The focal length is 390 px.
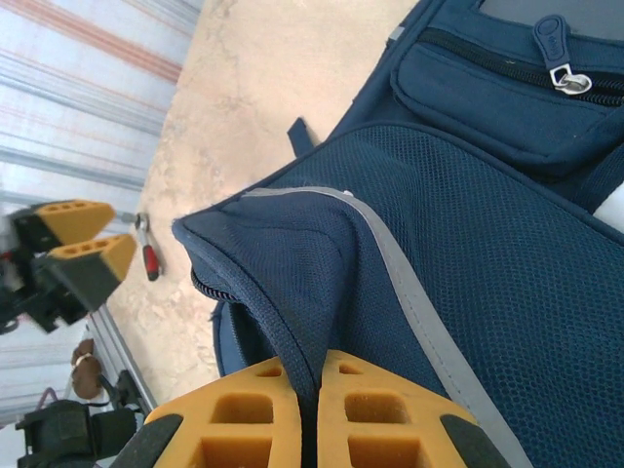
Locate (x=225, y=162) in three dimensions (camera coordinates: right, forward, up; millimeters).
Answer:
(-116, 529, 95)

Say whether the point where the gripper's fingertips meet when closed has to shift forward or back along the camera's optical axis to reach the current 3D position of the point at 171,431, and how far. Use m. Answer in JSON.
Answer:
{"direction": "back", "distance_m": 0.034}

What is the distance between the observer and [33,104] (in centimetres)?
59.1

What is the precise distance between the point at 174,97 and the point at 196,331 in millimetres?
407

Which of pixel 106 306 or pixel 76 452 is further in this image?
pixel 106 306

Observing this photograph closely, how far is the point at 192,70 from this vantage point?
2.090 ft

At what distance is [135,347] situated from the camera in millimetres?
646

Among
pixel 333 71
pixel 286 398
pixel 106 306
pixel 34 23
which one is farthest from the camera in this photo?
pixel 106 306

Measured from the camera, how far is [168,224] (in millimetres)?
621

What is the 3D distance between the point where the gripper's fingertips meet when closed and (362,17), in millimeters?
395

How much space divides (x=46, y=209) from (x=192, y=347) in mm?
257

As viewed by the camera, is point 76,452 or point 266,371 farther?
point 76,452

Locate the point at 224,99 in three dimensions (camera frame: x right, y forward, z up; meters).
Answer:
(-0.123, 0.553, 0.190)

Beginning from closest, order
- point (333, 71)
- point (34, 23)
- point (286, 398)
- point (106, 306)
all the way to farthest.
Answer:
point (286, 398), point (333, 71), point (34, 23), point (106, 306)

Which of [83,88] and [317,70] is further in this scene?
[83,88]

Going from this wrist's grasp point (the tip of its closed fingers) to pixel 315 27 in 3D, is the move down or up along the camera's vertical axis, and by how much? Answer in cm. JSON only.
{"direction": "up", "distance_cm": 26.8}

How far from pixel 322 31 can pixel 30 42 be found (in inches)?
17.51

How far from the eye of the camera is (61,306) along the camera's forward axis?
315 millimetres

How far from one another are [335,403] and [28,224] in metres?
0.389

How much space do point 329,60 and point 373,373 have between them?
40.0cm

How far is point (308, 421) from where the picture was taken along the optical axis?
73mm

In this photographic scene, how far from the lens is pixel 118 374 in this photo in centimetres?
66.8

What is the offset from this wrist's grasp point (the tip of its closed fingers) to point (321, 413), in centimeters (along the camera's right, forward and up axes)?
(0.1, -3.0, 0.3)

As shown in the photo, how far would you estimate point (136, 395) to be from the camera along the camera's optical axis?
607 millimetres

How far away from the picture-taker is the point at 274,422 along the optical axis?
0.062m

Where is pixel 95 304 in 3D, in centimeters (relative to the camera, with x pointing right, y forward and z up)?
(-18.3, 32.6, -6.2)
